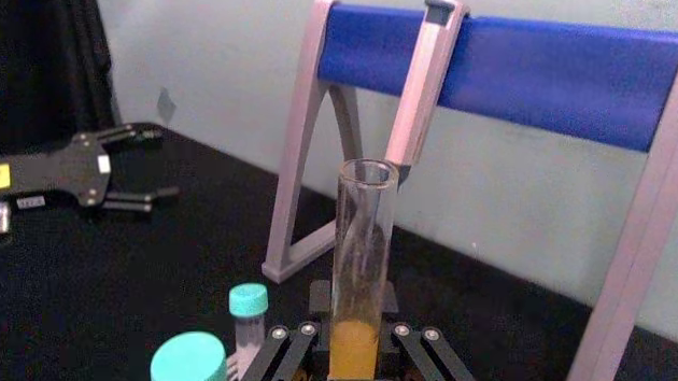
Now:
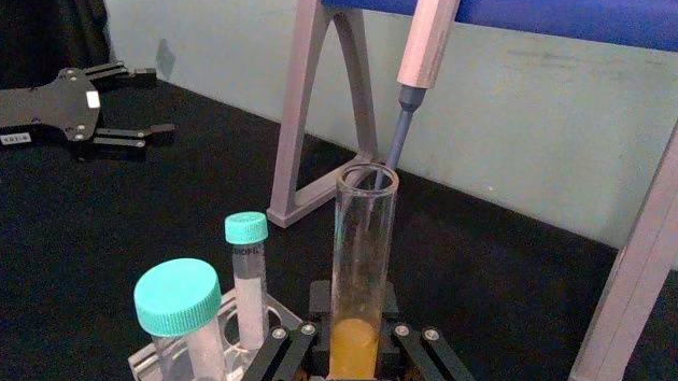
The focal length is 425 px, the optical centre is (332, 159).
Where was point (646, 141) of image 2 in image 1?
[614, 208]
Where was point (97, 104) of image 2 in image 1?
[107, 169]
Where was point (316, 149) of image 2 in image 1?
[312, 202]
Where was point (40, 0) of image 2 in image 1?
[48, 49]
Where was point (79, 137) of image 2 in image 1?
[90, 202]
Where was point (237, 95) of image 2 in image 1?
[235, 145]
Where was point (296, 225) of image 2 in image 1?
[289, 280]
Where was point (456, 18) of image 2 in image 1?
[439, 102]
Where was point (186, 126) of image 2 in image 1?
[186, 176]
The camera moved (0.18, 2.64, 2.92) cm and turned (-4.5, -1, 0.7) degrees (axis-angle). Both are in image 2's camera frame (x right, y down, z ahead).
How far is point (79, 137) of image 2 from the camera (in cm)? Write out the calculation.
In image 1: (90, 202)
Lens distortion: small
With the camera's turn undone = (90, 202) rotated by (4.5, 1, -0.7) degrees = (101, 171)
Shift in y = 171 - 137 = 34 px
Pixels from centre = 171 - 159 = 12 px
Depth = (focal length · move down - pixels from centre · move ahead) / shift = (425 · 2.64 - 12 · 2.92) / 34 = (1122 - 35.04) / 34 = 1086.96 / 34 = 32.0 cm
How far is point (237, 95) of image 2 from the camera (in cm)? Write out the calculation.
In image 1: (235, 145)
Lens distortion: small
With the camera's turn undone = (235, 145) rotated by (4.5, 1, -0.7) degrees = (242, 113)
Shift in y = 113 - 95 = 18 px
Pixels from centre = 113 - 159 = -46 px
Depth = (focal length · move down - pixels from centre · move ahead) / shift = (425 · 2.64 - (-46) · 2.92) / 18 = (1122 - (-134.32)) / 18 = 1256.32 / 18 = 69.8 cm
